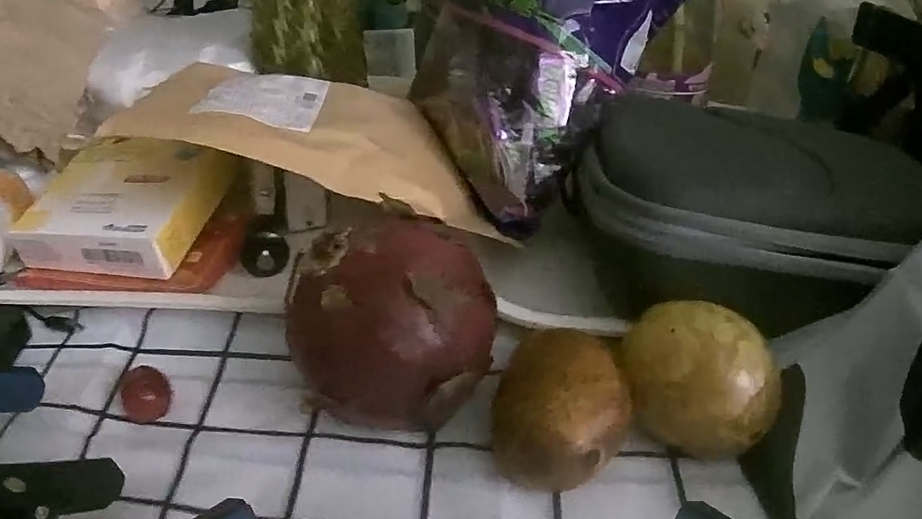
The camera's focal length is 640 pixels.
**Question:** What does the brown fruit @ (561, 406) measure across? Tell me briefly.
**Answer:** It measures about 0.05 meters.

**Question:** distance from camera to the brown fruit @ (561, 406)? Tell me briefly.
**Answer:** I'd say 0.20 meters.

